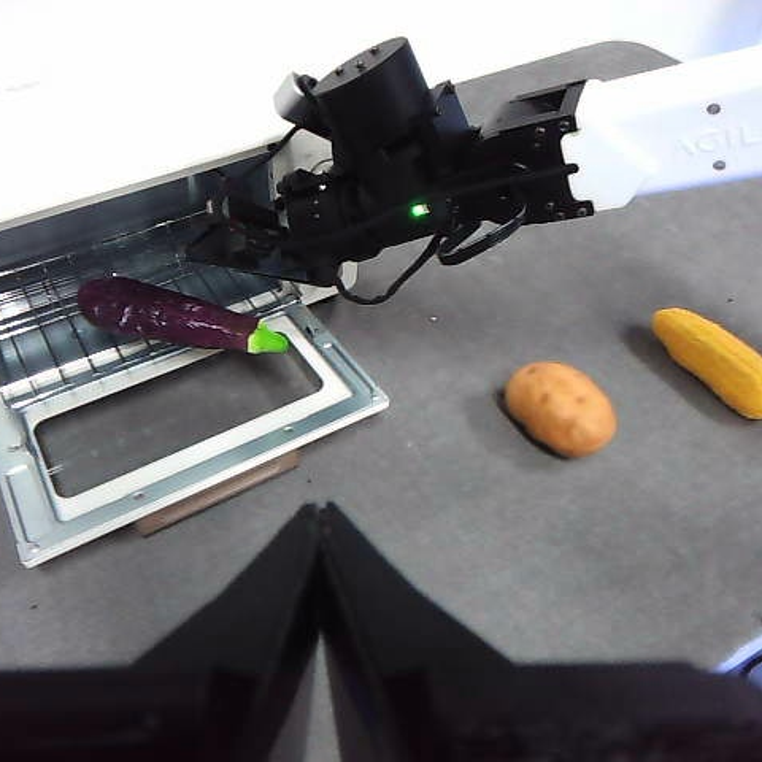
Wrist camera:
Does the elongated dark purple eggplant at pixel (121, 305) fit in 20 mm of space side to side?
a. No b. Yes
a. No
